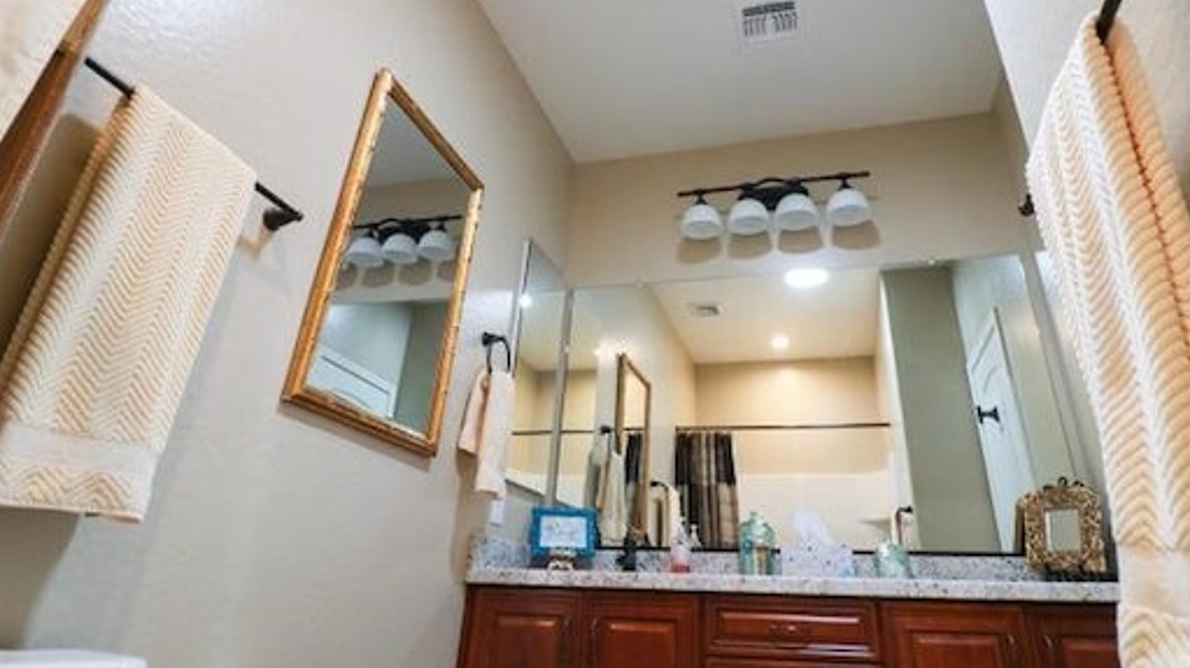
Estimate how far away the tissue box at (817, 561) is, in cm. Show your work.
Edges: (779, 563), (854, 561)
Physical size ≈ 25.5 cm
Apparent size = √((854 − 779)² + (563 − 561)²) = 75 px
Focal length ≈ 670 px
Distance from the camera = focal length × physical size / apparent size = 670 × 25.5 / 75 = 227.8 cm
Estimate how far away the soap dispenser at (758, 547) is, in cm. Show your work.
Edges: (757, 513), (757, 575)
Physical size ≈ 20.8 cm
Apparent size = 575 − 513 = 62 px
Distance from the camera = focal length × physical size / apparent size = 670 × 20.8 / 62 = 224.8 cm
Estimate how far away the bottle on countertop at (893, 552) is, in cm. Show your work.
Edges: (892, 526), (900, 578)
Physical size ≈ 17.1 cm
Apparent size = √((900 − 892)² + (578 − 526)²) = 53 px
Distance from the camera = focal length × physical size / apparent size = 670 × 17.1 / 53 = 216.2 cm
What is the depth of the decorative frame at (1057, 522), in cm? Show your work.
Edges: (1065, 476), (1065, 580)
Physical size ≈ 29.3 cm
Apparent size = 580 − 476 = 104 px
Distance from the camera = focal length × physical size / apparent size = 670 × 29.3 / 104 = 188.8 cm
